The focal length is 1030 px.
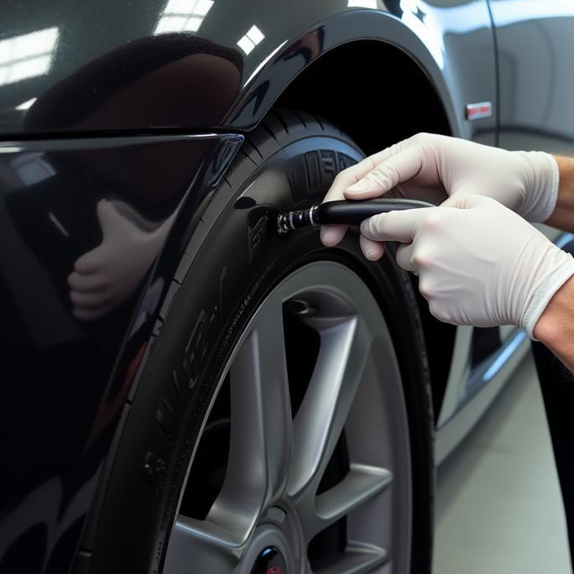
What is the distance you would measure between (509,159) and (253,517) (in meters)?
0.61

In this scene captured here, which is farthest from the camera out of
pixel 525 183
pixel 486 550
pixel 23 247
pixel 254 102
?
pixel 486 550

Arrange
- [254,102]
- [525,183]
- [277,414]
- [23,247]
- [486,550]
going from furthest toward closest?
[486,550]
[525,183]
[277,414]
[254,102]
[23,247]

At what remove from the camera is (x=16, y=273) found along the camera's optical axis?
702mm

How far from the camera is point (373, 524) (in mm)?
1264

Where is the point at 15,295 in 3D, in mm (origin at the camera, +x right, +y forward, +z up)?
(-182, 703, -6)

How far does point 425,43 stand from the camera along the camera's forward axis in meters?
1.24

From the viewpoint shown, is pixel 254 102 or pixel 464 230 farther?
pixel 464 230

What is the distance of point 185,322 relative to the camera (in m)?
0.82

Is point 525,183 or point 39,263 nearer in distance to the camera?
point 39,263

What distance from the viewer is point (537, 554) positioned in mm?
1927

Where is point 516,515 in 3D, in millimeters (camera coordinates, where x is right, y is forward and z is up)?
(458, 2052, -457)

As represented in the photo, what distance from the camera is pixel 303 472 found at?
43.3 inches

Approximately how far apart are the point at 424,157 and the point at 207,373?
1.58 feet

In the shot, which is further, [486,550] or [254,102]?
[486,550]

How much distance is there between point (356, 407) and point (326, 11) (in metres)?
0.48

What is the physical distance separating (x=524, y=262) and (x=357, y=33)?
0.29m

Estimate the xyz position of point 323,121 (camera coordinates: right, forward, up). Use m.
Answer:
(0.04, 1.09, 0.17)

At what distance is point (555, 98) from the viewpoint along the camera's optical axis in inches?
73.9

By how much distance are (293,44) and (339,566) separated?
0.63 metres

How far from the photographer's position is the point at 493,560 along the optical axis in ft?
6.21

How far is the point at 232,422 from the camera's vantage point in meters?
1.02

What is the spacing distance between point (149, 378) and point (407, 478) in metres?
0.56
